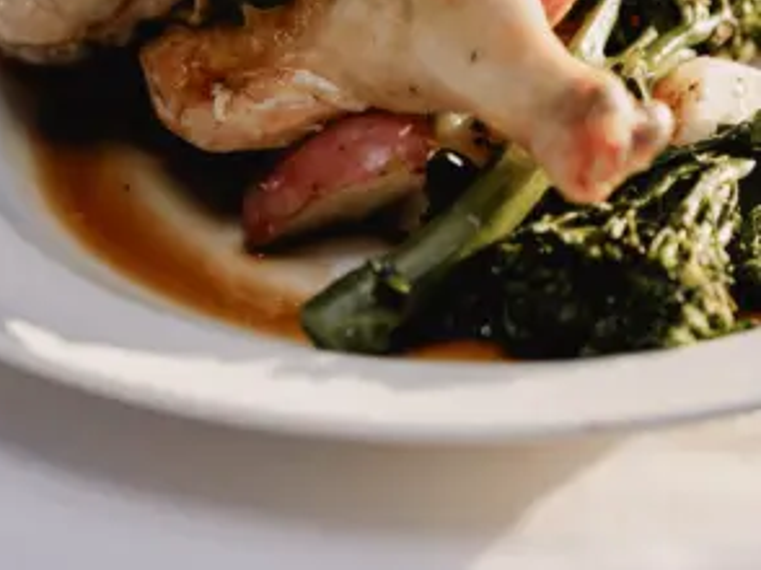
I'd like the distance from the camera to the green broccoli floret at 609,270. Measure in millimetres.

600 mm

